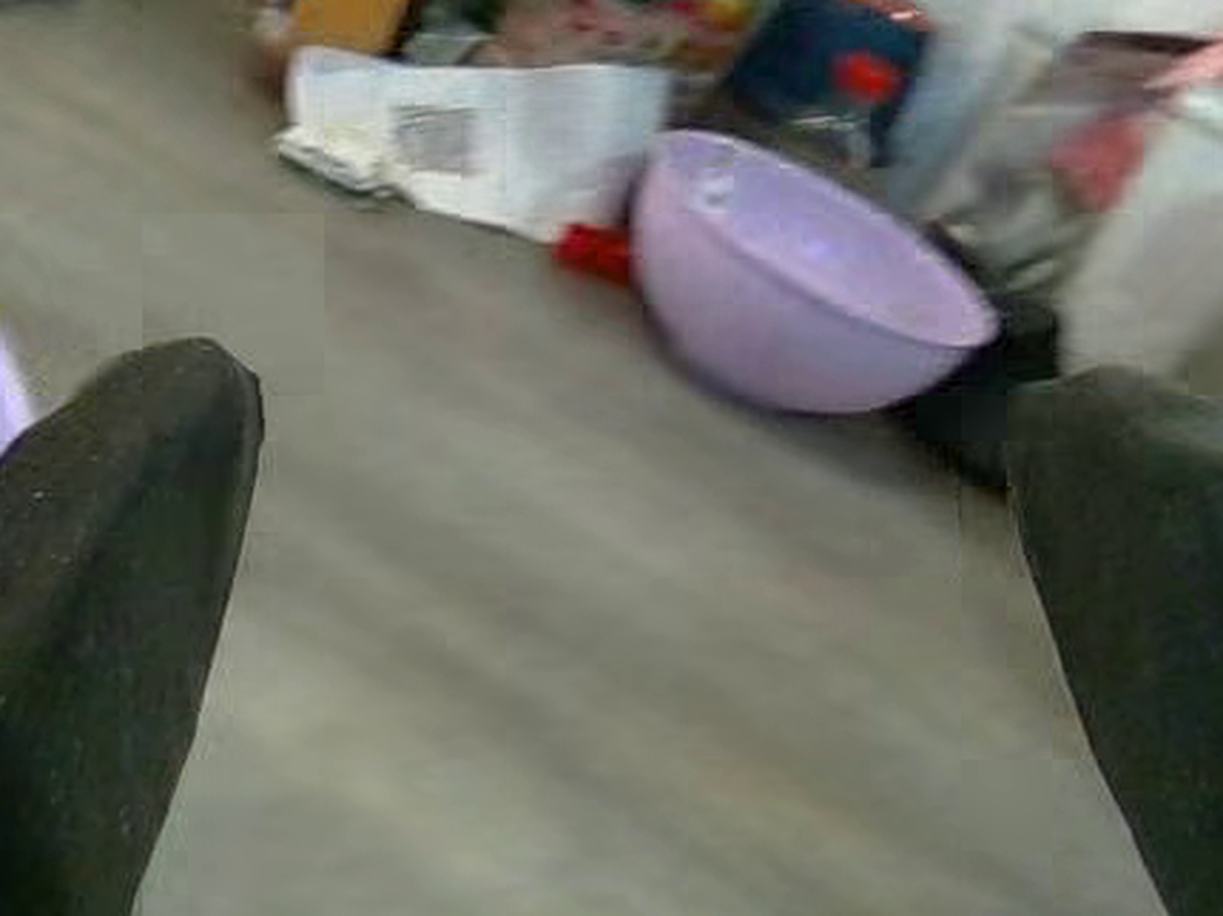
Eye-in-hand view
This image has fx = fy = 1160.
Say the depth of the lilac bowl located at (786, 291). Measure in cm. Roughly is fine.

Depth: 38 centimeters.

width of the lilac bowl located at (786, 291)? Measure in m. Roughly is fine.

Around 0.12 meters across.

